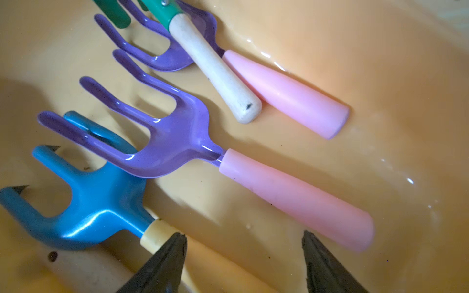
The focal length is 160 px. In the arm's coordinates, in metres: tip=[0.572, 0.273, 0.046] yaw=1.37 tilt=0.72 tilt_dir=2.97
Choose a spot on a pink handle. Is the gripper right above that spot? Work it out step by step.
Pink handle: pixel (316, 209)
Going straight down, the gripper lands at: (240, 230)
Offset right in the picture ≈ 0.049 m
Offset up in the picture ≈ 0.017 m
Picture right, in the arm's axes = (cos(yaw), sin(yaw)) = (cos(1.37), sin(1.37)) = (0.199, 0.980)
Picture up, in the arm's axes = (-sin(yaw), cos(yaw)) = (-0.980, 0.199)
Move = offset right × picture right + offset up × picture up = 0.049 × (0.199, 0.980) + 0.017 × (-0.980, 0.199) = (-0.007, 0.051) m
Goal = tip + move = (0.572, 0.273) + (-0.007, 0.051) = (0.565, 0.324) m
Length of the move = √((-0.007)² + 0.051²) = 0.051 m
Lined up (within 0.02 m)? 0.051 ≥ 0.02, so no
